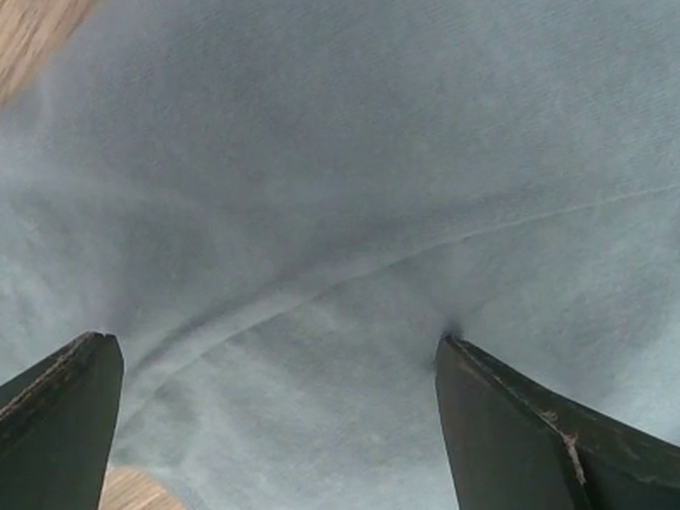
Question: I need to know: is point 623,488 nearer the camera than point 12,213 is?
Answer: Yes

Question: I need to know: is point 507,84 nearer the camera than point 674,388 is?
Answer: Yes

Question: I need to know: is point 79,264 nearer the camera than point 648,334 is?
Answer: No

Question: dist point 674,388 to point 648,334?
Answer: Approximately 1.4 cm

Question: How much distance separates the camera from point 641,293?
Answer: Approximately 13.0 cm

